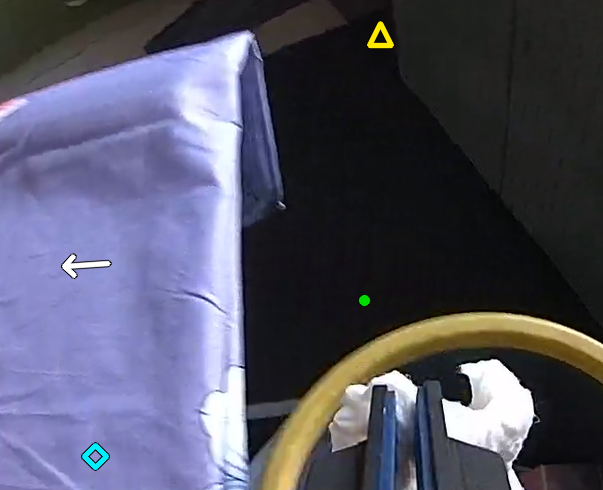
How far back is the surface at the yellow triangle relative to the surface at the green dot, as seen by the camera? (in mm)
Roughly 225 mm.
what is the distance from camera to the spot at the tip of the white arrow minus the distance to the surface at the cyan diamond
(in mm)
Roughly 68 mm farther from the camera.
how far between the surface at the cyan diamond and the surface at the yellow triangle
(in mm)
It's about 1189 mm.
